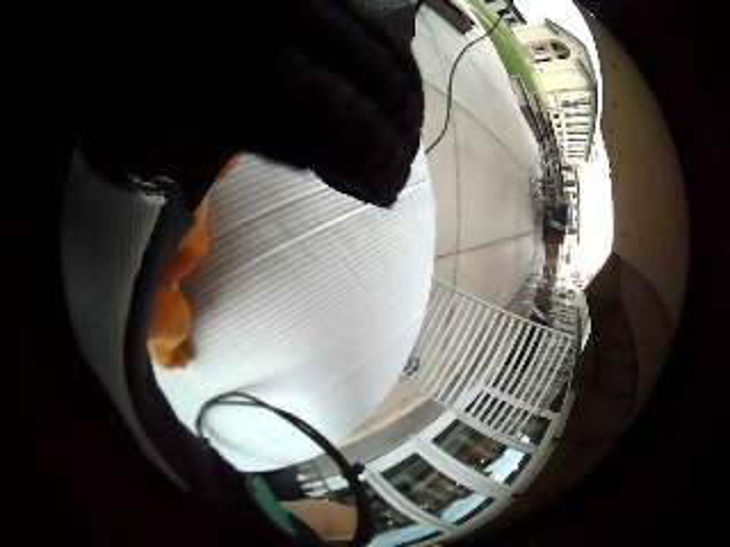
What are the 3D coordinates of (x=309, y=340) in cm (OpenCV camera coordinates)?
(-5.5, 7.0, 14.2)

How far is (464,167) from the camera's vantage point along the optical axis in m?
1.407

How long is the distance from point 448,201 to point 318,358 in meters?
1.555

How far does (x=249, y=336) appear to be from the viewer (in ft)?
0.377

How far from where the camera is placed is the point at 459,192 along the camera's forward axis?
56.26 inches

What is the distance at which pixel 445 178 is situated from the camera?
131.3 centimetres

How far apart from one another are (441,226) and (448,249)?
0.777 ft

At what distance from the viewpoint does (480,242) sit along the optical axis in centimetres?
177.6

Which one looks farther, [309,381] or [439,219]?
[439,219]

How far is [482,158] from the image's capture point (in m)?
1.548

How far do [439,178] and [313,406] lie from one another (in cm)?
154.5

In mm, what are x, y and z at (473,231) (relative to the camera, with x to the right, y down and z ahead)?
(1094, -341, 1653)

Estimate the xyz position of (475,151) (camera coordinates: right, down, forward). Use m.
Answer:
(1.137, -1.213, 1.466)

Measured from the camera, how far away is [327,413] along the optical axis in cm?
16.7

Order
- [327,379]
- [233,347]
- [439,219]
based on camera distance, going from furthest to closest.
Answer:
1. [439,219]
2. [327,379]
3. [233,347]

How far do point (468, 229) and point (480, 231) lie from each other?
0.271m

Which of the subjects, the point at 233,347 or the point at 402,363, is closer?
the point at 233,347

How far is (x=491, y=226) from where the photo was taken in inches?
73.41

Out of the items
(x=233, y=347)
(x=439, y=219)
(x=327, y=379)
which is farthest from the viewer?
(x=439, y=219)

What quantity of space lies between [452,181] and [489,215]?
83.8 cm

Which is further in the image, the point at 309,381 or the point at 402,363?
the point at 402,363

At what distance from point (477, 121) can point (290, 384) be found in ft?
8.441

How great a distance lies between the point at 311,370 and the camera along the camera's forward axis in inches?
5.81
